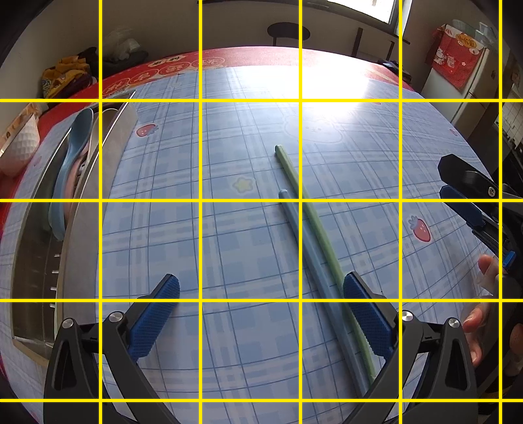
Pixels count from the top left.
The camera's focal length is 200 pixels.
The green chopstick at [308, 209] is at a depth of 14.0 centimeters.
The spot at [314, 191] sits 15.4 centimeters from the camera.
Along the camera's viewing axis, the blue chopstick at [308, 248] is 12.6 centimeters out.
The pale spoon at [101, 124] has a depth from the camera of 15.5 centimeters.
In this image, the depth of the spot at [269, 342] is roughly 9.9 centimeters.
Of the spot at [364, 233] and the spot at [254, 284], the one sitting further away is the spot at [364, 233].
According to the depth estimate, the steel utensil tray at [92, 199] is 11.3 centimeters from the camera.
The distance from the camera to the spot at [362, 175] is 16.7 centimeters.
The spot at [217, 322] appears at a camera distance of 10.4 centimeters.
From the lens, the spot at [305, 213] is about 14.1 centimeters away.
